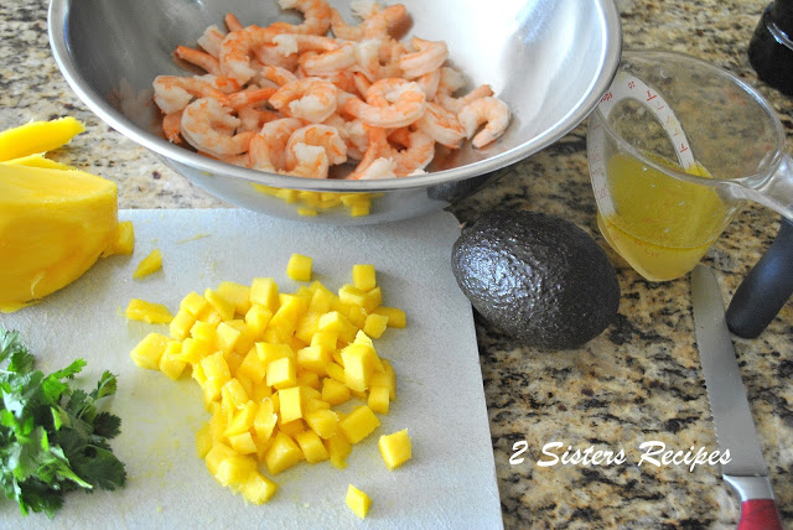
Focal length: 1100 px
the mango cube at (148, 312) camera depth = 0.675 m
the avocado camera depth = 0.640 m
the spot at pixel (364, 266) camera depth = 0.702 m
